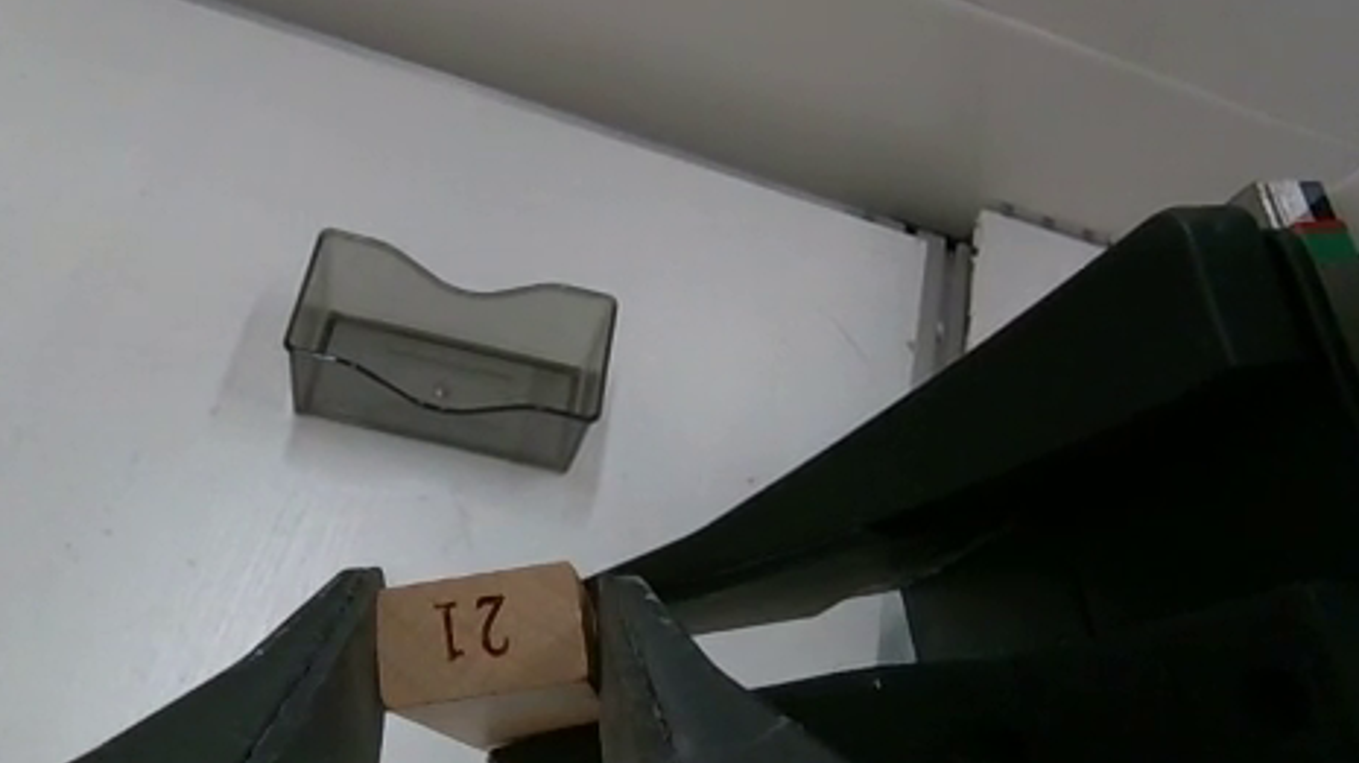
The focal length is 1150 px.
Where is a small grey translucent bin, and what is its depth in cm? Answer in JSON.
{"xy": [396, 352], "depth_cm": 64.0}
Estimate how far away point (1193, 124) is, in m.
0.687
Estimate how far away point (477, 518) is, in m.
0.600
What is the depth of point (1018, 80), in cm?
69.4
